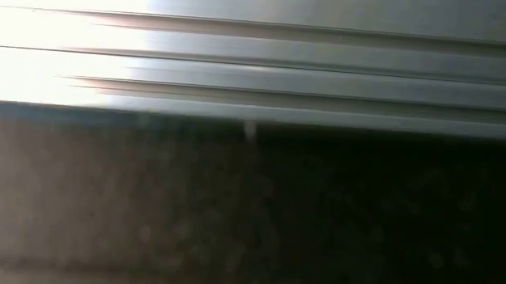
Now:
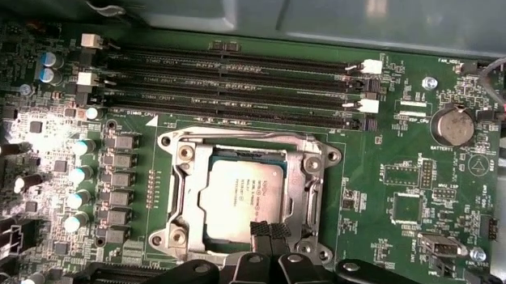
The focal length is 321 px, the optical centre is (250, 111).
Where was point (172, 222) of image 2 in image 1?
out of view
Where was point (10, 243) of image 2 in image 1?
out of view
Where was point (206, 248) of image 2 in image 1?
out of view
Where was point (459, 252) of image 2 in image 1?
out of view
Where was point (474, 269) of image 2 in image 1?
out of view
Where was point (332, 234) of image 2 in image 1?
out of view
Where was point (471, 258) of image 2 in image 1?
out of view
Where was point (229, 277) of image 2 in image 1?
on the gripper
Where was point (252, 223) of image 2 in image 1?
out of view
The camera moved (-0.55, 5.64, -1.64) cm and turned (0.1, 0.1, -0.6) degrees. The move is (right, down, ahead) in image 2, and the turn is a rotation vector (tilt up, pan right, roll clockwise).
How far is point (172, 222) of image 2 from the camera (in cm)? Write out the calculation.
In image 1: out of view, so can't triangulate
Depth ≈ 17.6 cm
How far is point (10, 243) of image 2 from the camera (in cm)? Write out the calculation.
In image 1: out of view, so can't triangulate
Depth ≈ 16.7 cm
